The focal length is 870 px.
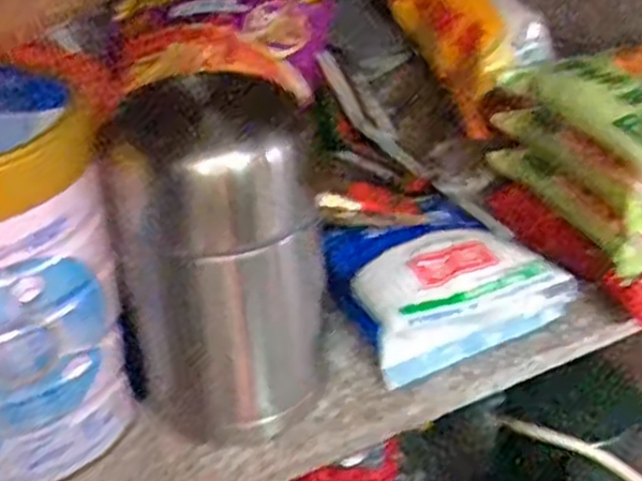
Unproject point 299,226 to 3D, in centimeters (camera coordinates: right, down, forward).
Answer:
(-1.1, -0.7, 44.8)

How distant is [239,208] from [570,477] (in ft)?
1.474

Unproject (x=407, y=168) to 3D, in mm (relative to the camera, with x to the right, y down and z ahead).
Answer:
(61, -50, 603)

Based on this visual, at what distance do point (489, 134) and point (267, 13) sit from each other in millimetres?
193

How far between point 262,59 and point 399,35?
12.5 centimetres

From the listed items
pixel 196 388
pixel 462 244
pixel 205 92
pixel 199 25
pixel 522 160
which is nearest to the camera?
pixel 205 92

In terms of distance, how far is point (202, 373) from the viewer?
47.2 cm

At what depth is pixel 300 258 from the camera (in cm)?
46.0

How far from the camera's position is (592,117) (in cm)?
53.3

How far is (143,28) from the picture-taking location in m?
0.684

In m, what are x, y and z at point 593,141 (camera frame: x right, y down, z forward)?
(0.170, -0.062, 0.534)

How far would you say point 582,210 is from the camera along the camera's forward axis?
563 mm

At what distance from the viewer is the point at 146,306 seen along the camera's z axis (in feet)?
1.498

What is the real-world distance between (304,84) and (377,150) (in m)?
0.076

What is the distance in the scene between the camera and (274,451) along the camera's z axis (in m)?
0.476

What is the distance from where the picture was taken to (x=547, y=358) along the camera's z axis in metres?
0.520

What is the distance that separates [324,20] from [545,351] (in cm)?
31.0

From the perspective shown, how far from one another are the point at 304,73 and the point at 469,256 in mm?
213

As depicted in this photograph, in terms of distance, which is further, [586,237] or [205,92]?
[586,237]

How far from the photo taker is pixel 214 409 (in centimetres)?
47.9

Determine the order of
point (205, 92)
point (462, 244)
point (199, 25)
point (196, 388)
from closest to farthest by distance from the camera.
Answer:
point (205, 92)
point (196, 388)
point (462, 244)
point (199, 25)

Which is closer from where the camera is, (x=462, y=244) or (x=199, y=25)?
(x=462, y=244)

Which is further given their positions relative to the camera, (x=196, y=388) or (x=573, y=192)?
(x=573, y=192)
